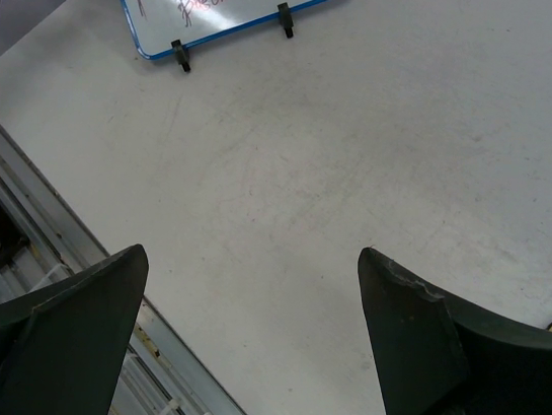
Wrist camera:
Estimate the distance between the camera and the spot at 25,47. Answer in centimeters. -> Around 66.4 centimeters.
Estimate the distance between the camera and the spot at 231,109. Answer in centimeters. -> Around 49.3 centimeters.
Estimate the distance between the camera and the spot at 297,205. Answer in centimeters. -> Around 41.5 centimeters.
Estimate the distance between the camera and the spot at 126,407. Answer in centimeters. -> Around 36.7 centimeters.
Estimate the distance between the camera and the spot at 228,146. Answer in centimeters. -> Around 46.9 centimeters.
